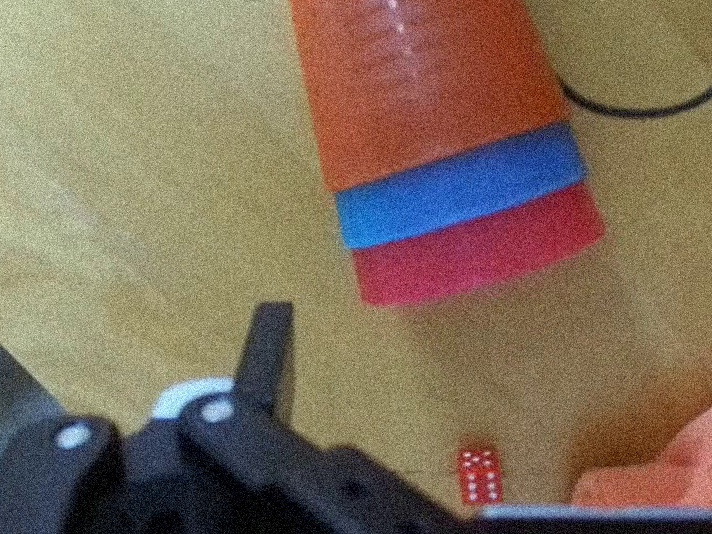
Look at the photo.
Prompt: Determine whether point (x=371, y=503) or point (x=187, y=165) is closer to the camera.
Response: point (x=371, y=503)

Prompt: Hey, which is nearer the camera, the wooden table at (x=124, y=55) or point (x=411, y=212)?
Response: point (x=411, y=212)

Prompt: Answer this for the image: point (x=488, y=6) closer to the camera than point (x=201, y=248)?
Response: yes

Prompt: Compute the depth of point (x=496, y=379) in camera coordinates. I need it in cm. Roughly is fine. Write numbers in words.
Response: twenty-nine centimetres

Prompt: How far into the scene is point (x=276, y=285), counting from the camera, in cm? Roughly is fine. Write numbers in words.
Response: thirty centimetres

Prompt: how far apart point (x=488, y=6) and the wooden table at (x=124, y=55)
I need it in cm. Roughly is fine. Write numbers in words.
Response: fourteen centimetres

